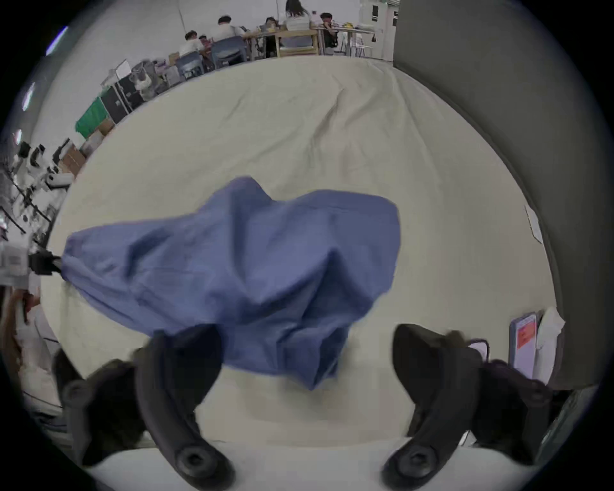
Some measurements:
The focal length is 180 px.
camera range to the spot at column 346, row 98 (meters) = 0.303
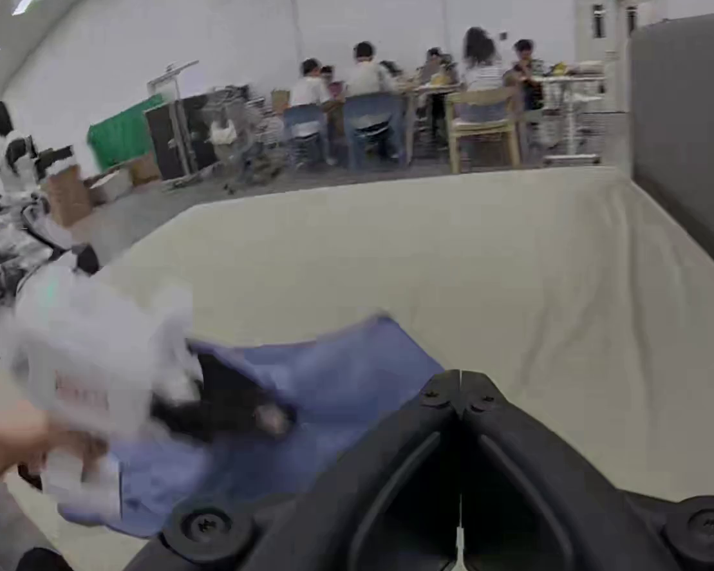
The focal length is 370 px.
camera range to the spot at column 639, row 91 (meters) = 0.771
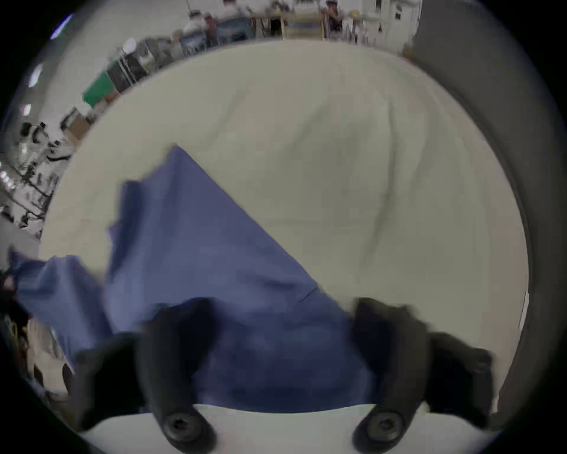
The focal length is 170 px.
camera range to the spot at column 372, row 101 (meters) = 0.169
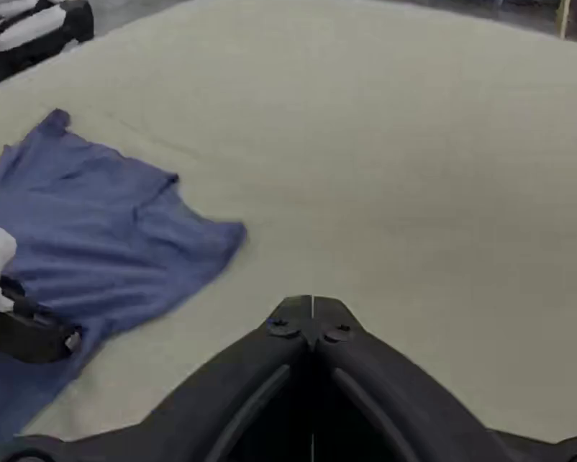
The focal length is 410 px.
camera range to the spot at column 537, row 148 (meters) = 0.508
